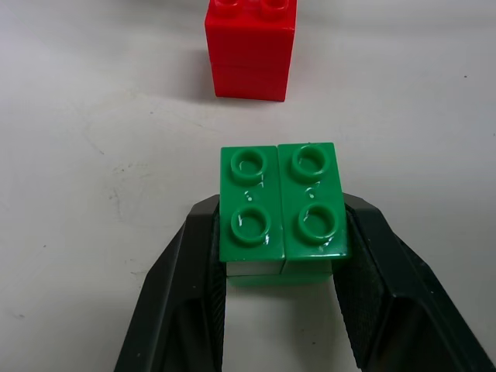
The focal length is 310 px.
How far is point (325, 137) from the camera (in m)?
0.125
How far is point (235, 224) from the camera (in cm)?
7.4
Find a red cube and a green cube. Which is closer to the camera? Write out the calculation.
Red cube: at (250, 32), depth ≈ 10.2 cm
Green cube: at (252, 244), depth ≈ 7.3 cm
Depths: 7.3 < 10.2
Closer: green cube
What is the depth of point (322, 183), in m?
0.081
